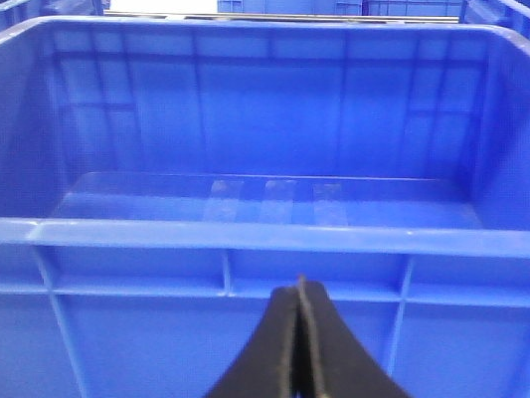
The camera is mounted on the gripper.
Q: Depth estimate for the box seen at (273,234), please. A rough figure will do.
A: 18 cm
Q: What's the left-right separation from the fingertips to the box seen at (273,234)? A rough figure will do.
A: 1 cm left
